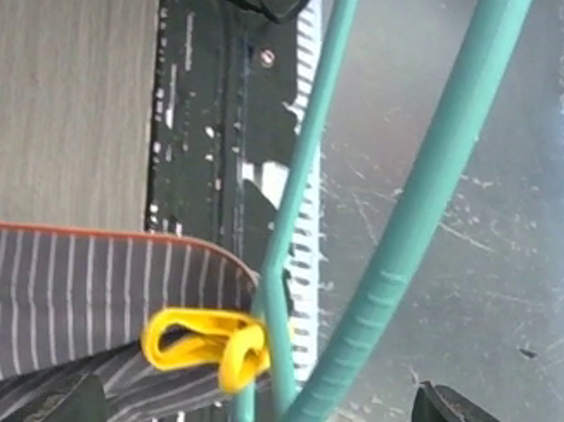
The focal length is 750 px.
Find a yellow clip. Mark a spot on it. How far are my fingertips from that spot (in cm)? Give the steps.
Where the fingertips would meet: pixel (253, 399), depth ≈ 14.9 cm
Yellow clip: pixel (222, 339), depth ≈ 21.0 cm
Ahead = object depth - fingertip depth = 21.0 - 14.9 = 6.1 cm
Right of the fingertips ≈ -1.0 cm
Down from the fingertips ≈ -0.9 cm
Total distance = √(ahead² + right² + down²) = √(6.1² + (-1.0)² + (-0.9)²) = 6.2 cm
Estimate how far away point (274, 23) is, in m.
0.472
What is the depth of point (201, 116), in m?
0.452
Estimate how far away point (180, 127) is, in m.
0.441
